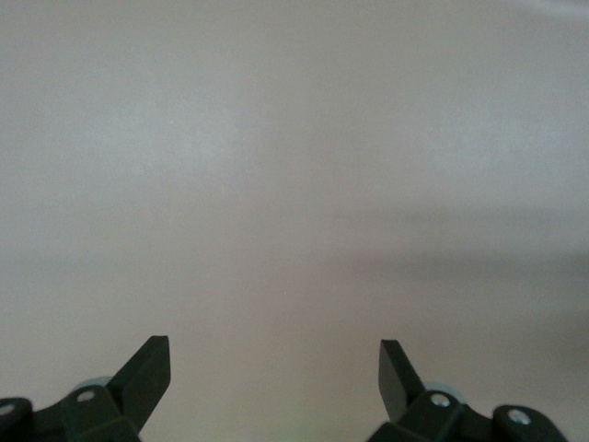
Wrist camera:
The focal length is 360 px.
Input: Depth of the point at 363,196 from the viewer?
a: 608 mm
b: 1154 mm
c: 321 mm
Output: a
Input: What is the distance between the camera and the point at 412,130?
a: 593 mm
b: 370 mm
c: 231 mm
d: 951 mm
Output: a
Input: Give me the direct distance from the point at 412,130 to the point at 189,38.
a: 272 mm
b: 394 mm
Output: b
Input: Which one is deeper in the image, the point at 189,38 or the point at 166,381?
a: the point at 189,38
b: the point at 166,381
Output: a
Input: Judging from the image, how far is the point at 561,262 from the point at 14,307?
a: 628 mm
b: 977 mm
Output: b
Input: Now find how far the point at 363,196 is from the point at 166,381.
a: 109 mm
b: 501 mm
c: 301 mm
d: 181 mm
Output: b
Input: the camera and the point at 561,262 more than 400 mm apart?
a: Yes
b: No
Output: a
Input: Tell me how far into the scene the point at 14,307 sits, measured from the camera.
a: 629 mm
b: 1041 mm
Output: a
